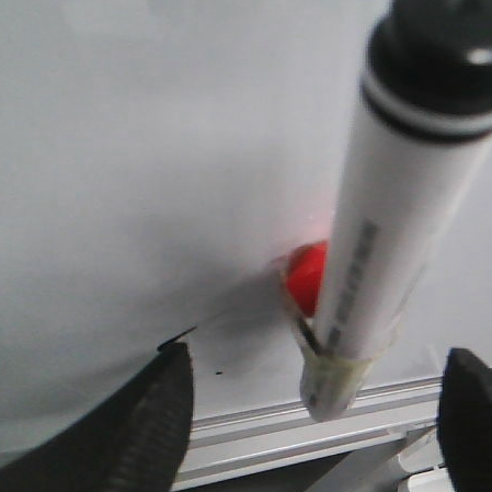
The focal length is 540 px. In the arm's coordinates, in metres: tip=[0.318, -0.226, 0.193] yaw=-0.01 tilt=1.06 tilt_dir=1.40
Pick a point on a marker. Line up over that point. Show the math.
Marker: pixel (444, 73)
Where the gripper would land: (319, 384)
Gap right in the picture ≈ -0.015 m (measured in the arm's xy plane; from this camera angle, the point appears right of the landing spot)
Gap up in the picture ≈ -0.006 m (measured in the arm's xy plane; from this camera angle, the point appears above the landing spot)
Picture right, in the arm's axes = (cos(yaw), sin(yaw)) = (cos(-0.01), sin(-0.01)) = (1.000, -0.010)
Picture up, in the arm's axes = (-sin(yaw), cos(yaw)) = (0.010, 1.000)
Move = gap right × picture right + gap up × picture up = -0.015 × (1.000, -0.010) + (-0.006) × (0.010, 1.000) = (-0.015, -0.006) m
Goal = tip + move = (0.318, -0.226) + (-0.015, -0.006) = (0.303, -0.232) m
Length of the move = √((-0.015)² + (-0.006)²) = 0.016 m
Lined up before moving (within 0.02 m)? 0.016 < 0.02, so yes
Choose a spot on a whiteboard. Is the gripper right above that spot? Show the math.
Whiteboard: pixel (159, 130)
Where the gripper would land: (319, 384)
Gap right in the picture ≈ -0.040 m
Gap up in the picture ≈ 0.013 m
Picture right, in the arm's axes = (cos(yaw), sin(yaw)) = (cos(-0.01), sin(-0.01)) = (1.000, -0.010)
Picture up, in the arm's axes = (-sin(yaw), cos(yaw)) = (0.010, 1.000)
Move = gap right × picture right + gap up × picture up = -0.040 × (1.000, -0.010) + 0.013 × (0.010, 1.000) = (-0.040, 0.013) m
Goal = tip + move = (0.318, -0.226) + (-0.040, 0.013) = (0.278, -0.213) m
Length of the move = √((-0.040)² + 0.013²) = 0.042 m
Lined up (within 0.02 m)? 0.042 ≥ 0.02, so no
